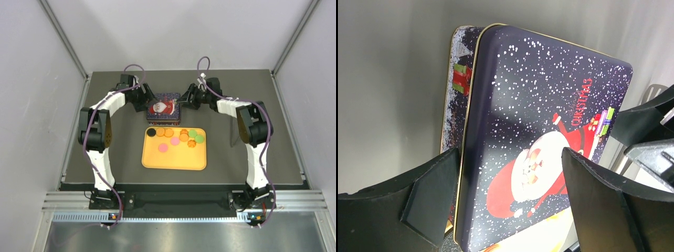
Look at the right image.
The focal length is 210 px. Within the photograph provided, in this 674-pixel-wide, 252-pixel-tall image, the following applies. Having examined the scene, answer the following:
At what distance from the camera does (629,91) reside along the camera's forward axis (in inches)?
15.40

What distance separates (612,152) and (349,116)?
1.561ft

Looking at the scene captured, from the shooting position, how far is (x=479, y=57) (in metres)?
0.124

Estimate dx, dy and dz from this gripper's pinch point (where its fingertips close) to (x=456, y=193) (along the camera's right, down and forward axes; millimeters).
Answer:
(-43, 35, 14)

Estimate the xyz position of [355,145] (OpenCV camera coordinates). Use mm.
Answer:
(-107, 13, 141)

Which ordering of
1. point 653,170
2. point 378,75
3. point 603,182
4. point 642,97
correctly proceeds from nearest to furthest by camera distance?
point 603,182
point 378,75
point 653,170
point 642,97

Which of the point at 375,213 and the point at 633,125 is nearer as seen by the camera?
the point at 375,213

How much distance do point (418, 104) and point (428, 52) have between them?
4.0 centimetres

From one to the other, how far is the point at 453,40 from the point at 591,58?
11.2 cm

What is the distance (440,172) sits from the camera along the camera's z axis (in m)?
0.111

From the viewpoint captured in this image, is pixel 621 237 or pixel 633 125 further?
pixel 633 125

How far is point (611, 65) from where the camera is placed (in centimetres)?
19.2

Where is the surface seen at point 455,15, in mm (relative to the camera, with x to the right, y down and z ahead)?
(-39, -81, 149)

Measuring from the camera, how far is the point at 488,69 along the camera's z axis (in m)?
0.120

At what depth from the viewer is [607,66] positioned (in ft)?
0.615

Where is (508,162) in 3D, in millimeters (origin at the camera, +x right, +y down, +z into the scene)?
(0, 28, 156)

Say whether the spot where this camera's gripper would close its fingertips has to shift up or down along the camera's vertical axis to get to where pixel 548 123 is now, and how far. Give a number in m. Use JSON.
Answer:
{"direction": "up", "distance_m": 0.021}

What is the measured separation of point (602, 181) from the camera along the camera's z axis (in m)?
0.083

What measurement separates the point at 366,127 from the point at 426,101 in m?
0.045

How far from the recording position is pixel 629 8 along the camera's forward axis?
0.920 ft

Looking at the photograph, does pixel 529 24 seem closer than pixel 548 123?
No

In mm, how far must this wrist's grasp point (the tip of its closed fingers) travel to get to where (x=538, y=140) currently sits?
30

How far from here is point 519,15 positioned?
18.0 cm

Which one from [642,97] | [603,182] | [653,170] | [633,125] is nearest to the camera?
[603,182]

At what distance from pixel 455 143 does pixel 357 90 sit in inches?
2.87

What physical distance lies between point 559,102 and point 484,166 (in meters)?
0.078

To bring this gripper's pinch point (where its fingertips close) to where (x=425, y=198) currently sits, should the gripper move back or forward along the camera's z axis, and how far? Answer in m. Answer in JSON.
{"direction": "back", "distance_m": 0.057}
